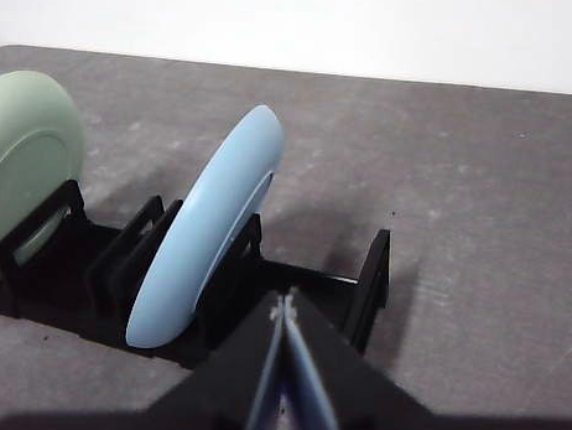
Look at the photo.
Q1. In three-dimensional space, how far apart are point (120, 26) and point (214, 19)?
A1. 17.5 cm

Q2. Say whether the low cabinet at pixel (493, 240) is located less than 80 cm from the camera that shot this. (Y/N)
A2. I can't see the low cabinet here.

Q3. Please identify which of point (404, 408) and point (196, 139) is nearest the camera.
A3. Point (404, 408)

